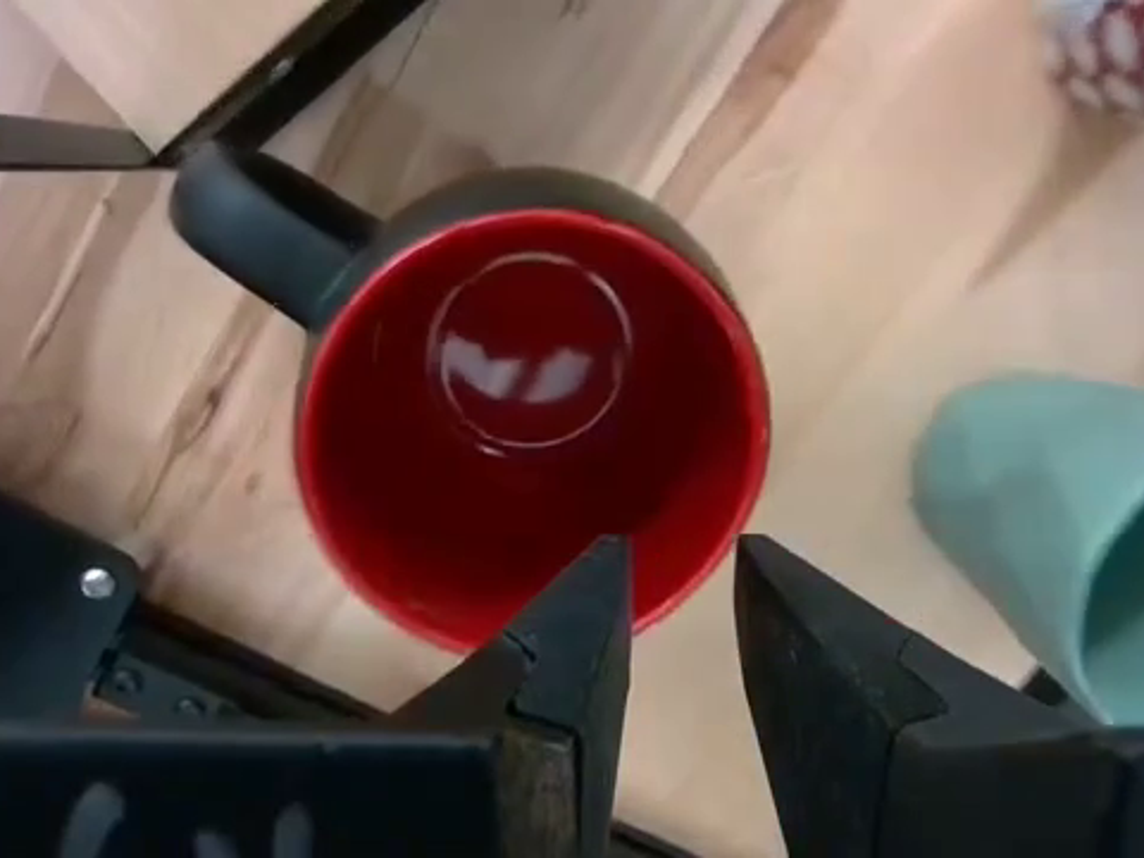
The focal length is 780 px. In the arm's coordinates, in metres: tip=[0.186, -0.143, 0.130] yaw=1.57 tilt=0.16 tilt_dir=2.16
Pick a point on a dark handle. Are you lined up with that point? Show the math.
Dark handle: pixel (246, 215)
Spot straight below the gripper: (603, 396)
Error right in the image ≈ -0.072 m
Error up in the image ≈ 0.050 m
Image right, in the arm's axes = (cos(yaw), sin(yaw)) = (cos(1.57), sin(1.57)) = (0.001, 1.000)
Image up, in the arm's axes = (-sin(yaw), cos(yaw)) = (-1.000, 0.001)
Move = error right · image right + error up · image up = -0.072 · (0.001, 1.000) + 0.050 · (-1.000, 0.001) = (-0.050, -0.072) m
New position = tip + move = (0.186, -0.143) + (-0.050, -0.072) = (0.136, -0.215) m
Length of the move = √((-0.050)² + (-0.072)²) = 0.088 m
Lined up (within 0.02 m)? 0.088 ≥ 0.02, so no
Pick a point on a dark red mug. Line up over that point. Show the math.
Dark red mug: pixel (535, 418)
Spot straight below the gripper: (603, 396)
Error right in the image ≈ -0.021 m
Error up in the image ≈ -0.007 m
Image right, in the arm's axes = (cos(yaw), sin(yaw)) = (cos(1.57), sin(1.57)) = (0.001, 1.000)
Image up, in the arm's axes = (-sin(yaw), cos(yaw)) = (-1.000, 0.001)
Move = error right · image right + error up · image up = -0.021 · (0.001, 1.000) + (-0.007) · (-1.000, 0.001) = (0.007, -0.021) m
New position = tip + move = (0.186, -0.143) + (0.007, -0.021) = (0.193, -0.164) m
Length of the move = √(0.007² + (-0.021)²) = 0.022 m
Lined up to begin with (within 0.02 m)? 0.022 ≥ 0.02, so no
